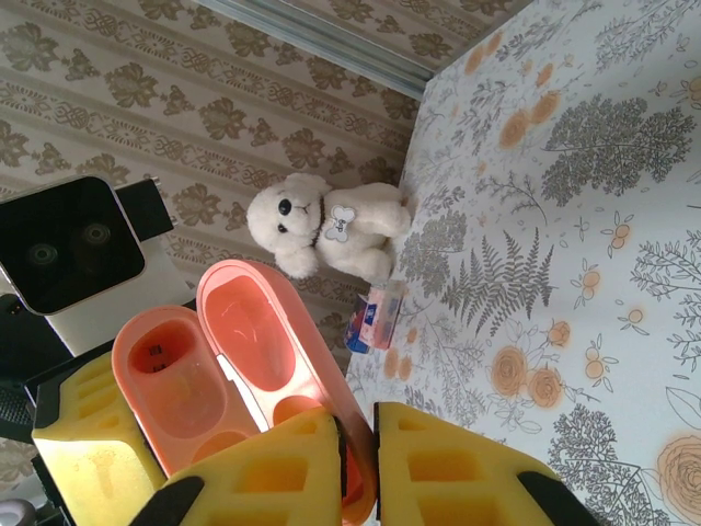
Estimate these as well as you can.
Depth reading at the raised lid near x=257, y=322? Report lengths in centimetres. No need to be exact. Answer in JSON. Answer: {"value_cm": 9}
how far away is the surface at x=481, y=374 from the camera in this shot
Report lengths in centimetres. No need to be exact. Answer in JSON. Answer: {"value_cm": 37}
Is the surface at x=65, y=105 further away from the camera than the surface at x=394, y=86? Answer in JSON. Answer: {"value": false}
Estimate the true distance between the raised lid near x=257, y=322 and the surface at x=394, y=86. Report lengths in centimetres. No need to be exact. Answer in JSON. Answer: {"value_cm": 73}
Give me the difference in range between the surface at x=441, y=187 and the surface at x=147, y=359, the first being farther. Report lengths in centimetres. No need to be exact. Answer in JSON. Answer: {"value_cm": 44}
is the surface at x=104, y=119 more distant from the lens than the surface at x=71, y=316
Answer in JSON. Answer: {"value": true}
